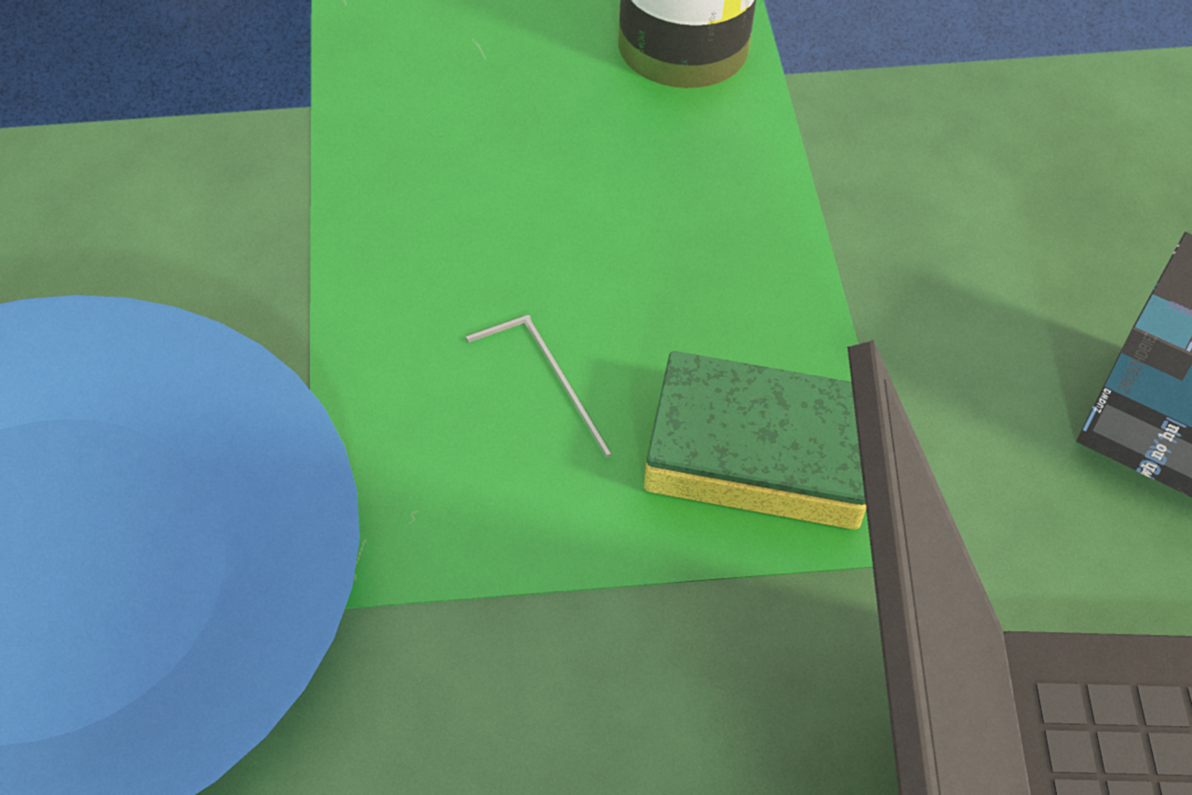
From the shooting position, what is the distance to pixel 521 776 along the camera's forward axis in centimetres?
54.9

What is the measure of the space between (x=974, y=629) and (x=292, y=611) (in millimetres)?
250

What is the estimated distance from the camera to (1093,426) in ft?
2.089

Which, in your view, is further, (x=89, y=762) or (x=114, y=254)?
(x=114, y=254)

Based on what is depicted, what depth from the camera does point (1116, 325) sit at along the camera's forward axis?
691mm

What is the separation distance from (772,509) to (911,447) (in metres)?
0.161

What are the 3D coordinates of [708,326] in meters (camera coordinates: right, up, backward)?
(0.051, 0.032, -0.681)

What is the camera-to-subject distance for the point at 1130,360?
60.0 cm

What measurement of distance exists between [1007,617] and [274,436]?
30.3 centimetres

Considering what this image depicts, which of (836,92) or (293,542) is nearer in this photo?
(293,542)

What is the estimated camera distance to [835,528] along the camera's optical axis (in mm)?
618

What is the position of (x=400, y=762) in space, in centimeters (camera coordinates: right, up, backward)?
(-7.1, -13.3, -55.1)

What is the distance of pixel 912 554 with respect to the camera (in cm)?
41.2

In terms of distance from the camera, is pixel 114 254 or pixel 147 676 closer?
pixel 147 676

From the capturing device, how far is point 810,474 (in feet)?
1.980

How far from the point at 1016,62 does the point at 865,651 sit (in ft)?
1.208

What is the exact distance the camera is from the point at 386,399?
0.649m
